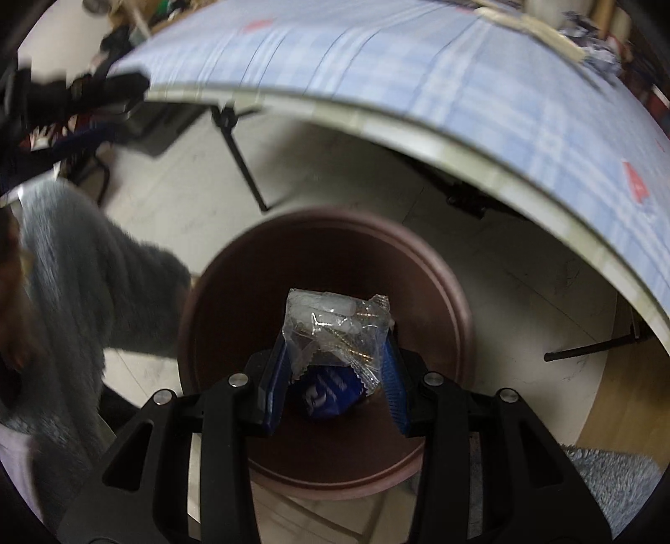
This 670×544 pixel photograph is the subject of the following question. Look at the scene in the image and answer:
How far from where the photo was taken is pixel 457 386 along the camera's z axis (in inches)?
2.79

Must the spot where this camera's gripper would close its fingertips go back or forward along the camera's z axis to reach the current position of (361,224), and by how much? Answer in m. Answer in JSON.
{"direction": "forward", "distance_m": 0.100}

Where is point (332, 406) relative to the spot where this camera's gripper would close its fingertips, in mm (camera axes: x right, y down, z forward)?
(-5, 157, 196)

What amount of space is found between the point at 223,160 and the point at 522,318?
97.0cm

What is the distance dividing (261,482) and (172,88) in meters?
0.343

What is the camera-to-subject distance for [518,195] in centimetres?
8.1

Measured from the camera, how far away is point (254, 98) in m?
0.120

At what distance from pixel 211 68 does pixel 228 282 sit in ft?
0.637

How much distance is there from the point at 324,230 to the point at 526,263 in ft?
1.896

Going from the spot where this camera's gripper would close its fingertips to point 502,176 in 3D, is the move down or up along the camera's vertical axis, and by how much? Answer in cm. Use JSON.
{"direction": "up", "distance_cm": 7.2}

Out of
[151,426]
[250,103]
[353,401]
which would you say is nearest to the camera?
[151,426]

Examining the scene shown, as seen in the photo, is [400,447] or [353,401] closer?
[400,447]

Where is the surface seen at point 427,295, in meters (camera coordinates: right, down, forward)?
(0.088, 0.026, 0.235)

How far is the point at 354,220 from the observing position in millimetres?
230

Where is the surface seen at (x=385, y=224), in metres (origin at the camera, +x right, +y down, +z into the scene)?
(0.044, -0.039, 0.225)

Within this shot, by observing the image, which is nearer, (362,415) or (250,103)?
(250,103)

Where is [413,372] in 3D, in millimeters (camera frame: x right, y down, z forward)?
(27, 36, 82)

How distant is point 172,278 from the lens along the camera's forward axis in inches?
12.41

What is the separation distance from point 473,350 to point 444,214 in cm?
49.2

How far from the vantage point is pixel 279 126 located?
29.87 inches

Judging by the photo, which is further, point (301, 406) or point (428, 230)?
point (428, 230)

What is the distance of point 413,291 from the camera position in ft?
0.849

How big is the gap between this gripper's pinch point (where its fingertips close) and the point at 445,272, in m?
0.124

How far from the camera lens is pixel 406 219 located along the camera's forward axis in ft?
1.975

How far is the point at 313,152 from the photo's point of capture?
27.56 inches

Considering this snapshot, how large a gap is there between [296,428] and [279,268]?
0.674 ft

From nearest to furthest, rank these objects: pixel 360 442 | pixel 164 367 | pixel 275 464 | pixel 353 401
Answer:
pixel 275 464 < pixel 360 442 < pixel 353 401 < pixel 164 367
